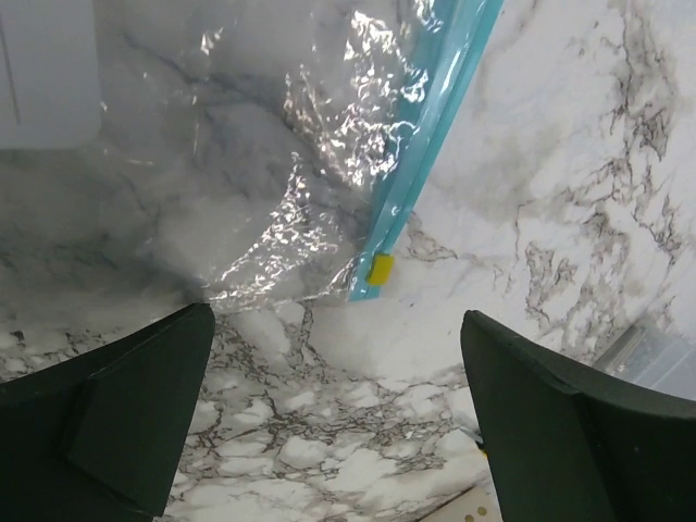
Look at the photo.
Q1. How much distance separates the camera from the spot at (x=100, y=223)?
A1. Roughly 4.9 inches.

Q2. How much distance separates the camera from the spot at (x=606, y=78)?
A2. Roughly 7.4 inches.

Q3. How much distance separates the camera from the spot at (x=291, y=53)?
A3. Roughly 4.8 inches.

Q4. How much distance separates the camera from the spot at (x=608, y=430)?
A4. Roughly 2.5 inches.

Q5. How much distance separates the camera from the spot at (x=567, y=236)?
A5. Roughly 9.7 inches.

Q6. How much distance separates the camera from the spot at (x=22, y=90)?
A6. Roughly 3.9 inches.

